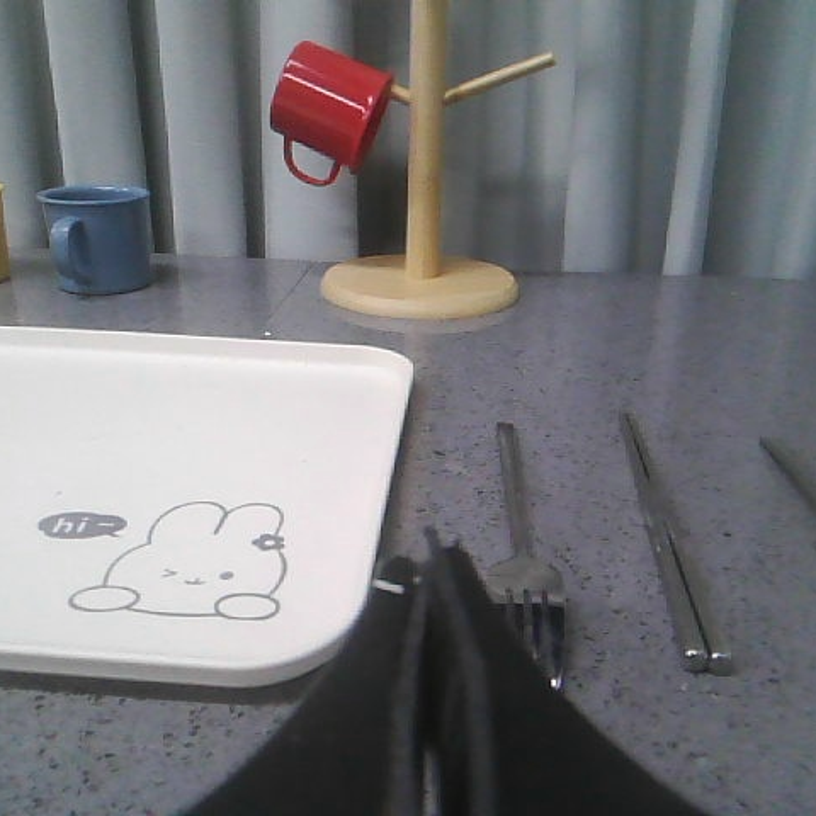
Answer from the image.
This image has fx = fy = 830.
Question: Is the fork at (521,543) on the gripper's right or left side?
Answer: Right!

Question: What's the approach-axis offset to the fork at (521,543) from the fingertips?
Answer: Still 17.3 cm.

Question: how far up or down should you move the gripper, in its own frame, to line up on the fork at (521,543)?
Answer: Move the gripper 9.2 cm down.

